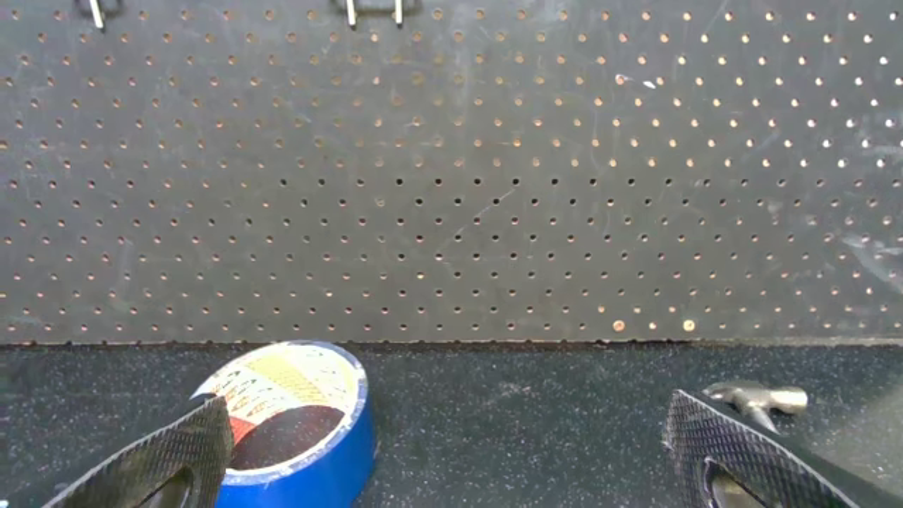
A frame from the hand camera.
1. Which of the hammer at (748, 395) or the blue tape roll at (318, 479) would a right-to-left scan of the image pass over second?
the blue tape roll
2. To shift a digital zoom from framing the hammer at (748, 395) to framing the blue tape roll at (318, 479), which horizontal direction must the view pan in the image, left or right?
left
